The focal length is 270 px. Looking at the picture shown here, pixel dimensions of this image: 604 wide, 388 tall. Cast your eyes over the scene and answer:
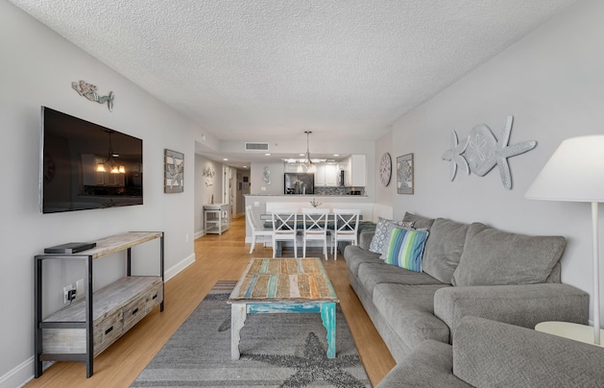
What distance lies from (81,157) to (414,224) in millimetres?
3287

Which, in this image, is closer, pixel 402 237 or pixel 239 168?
pixel 402 237

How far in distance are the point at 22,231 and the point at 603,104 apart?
3.58 meters

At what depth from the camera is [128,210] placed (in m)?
2.87

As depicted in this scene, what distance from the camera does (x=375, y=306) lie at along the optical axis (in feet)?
7.54

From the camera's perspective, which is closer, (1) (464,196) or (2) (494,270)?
(2) (494,270)

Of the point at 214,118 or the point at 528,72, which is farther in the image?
the point at 214,118

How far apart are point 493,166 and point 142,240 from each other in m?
3.14

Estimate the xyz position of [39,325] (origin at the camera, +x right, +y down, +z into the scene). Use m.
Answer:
(-1.73, 0.87, 1.78)

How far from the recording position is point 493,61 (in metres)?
2.34

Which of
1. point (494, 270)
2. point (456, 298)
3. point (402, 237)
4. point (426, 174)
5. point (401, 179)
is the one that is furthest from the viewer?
point (401, 179)

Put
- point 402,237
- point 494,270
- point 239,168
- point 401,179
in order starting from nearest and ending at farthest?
1. point 494,270
2. point 402,237
3. point 401,179
4. point 239,168

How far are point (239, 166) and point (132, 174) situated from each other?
771cm

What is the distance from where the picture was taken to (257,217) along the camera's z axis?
6.68 meters

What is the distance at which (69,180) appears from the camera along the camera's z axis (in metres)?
1.94

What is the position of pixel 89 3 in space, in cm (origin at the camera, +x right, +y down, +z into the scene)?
(-132, -119, 169)

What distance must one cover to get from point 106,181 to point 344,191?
21.5 ft

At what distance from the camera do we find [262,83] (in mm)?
2916

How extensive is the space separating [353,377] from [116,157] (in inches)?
104

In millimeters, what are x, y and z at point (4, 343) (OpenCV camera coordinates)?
(-1810, 908, 1636)

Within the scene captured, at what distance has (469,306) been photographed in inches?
58.6

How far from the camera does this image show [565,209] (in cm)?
173

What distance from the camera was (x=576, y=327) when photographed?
54.2 inches
